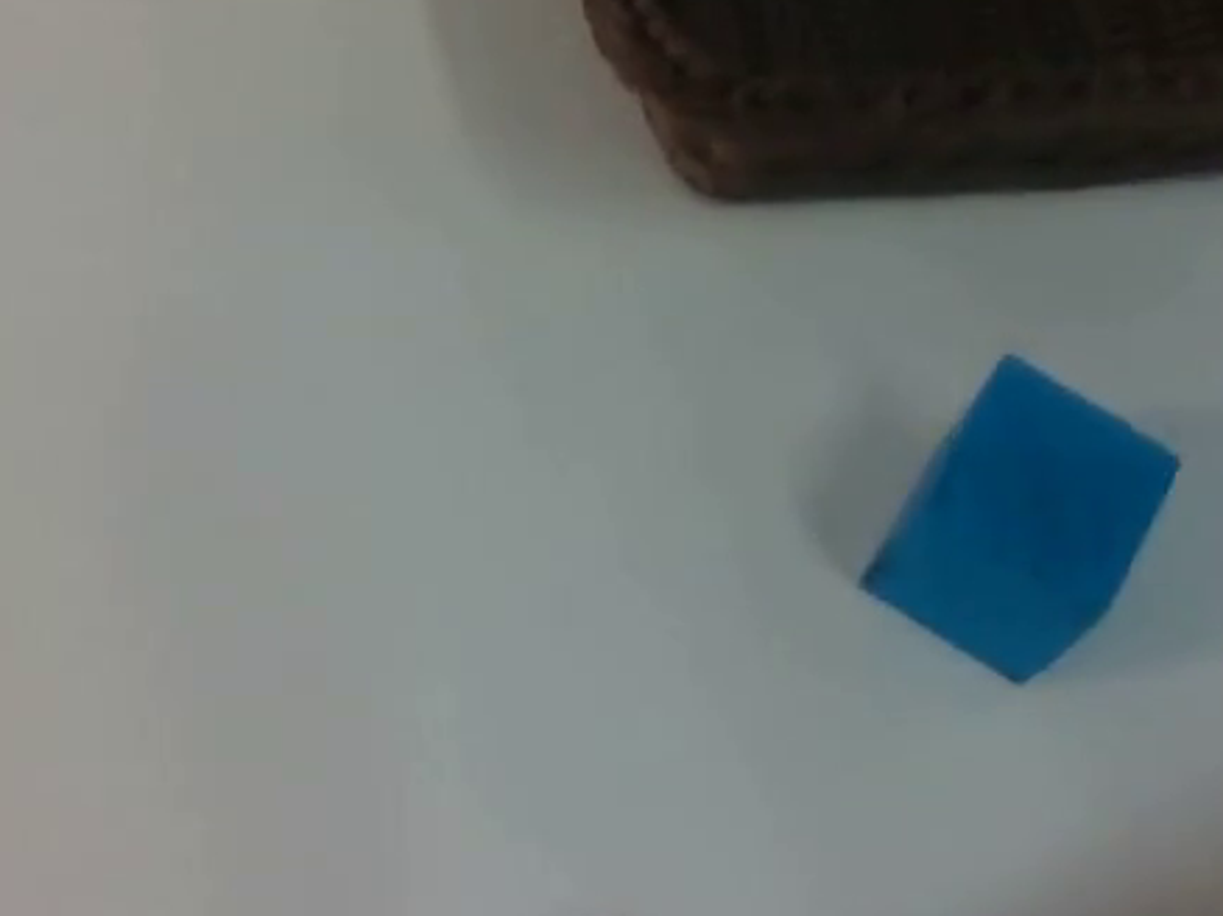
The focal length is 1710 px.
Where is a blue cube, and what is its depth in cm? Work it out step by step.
Pixel: (1009, 551)
Edge pixels: (952, 644), (1097, 408)
Apparent size = √((1097 − 952)² + (644 − 408)²) = 277 px
Physical size ≈ 6.8 cm
Depth = focal length × physical size / apparent size = 1710 × 6.8 / 277 = 42.0 cm
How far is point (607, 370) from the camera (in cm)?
44.7
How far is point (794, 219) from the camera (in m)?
0.479
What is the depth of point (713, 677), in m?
0.418
